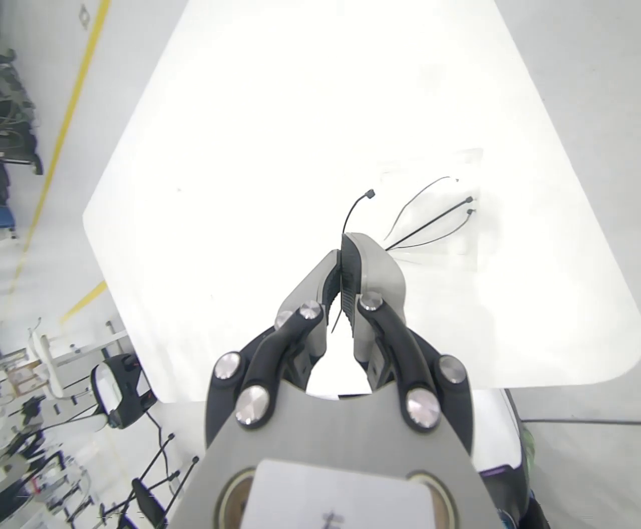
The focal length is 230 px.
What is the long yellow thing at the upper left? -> A line marked on the floor
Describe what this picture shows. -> A two-fingered robotic gripper holds a thin black zip tie over a white table where a few more thin dark strips lie on a clear sheet or bag, with a pale floor and assorted equipment around it.
please estimate depth for the white table at pixel (x=251, y=124)
(Unit: cm) Leave out the unit. -> 30.7
Not the pixel distance, the real one: how far is the spot at (x=250, y=377) from the spot at (x=304, y=254)? (Unit: cm) Leave out the unit. -> 24.5
the spot at (x=117, y=130) or the spot at (x=304, y=254) nearer to camera -> spot at (x=304, y=254)
